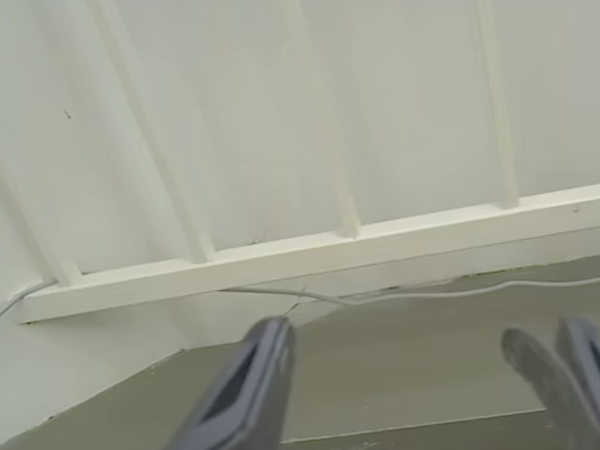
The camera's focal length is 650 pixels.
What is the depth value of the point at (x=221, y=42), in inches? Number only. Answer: 37.7
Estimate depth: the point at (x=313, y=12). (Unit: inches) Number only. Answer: 36.6
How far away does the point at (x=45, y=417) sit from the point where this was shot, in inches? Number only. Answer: 37.5
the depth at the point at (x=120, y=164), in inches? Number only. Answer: 37.3
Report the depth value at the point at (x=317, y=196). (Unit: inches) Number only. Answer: 40.2
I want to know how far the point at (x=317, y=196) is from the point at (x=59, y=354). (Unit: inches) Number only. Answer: 17.2
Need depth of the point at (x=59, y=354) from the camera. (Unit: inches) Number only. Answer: 37.3
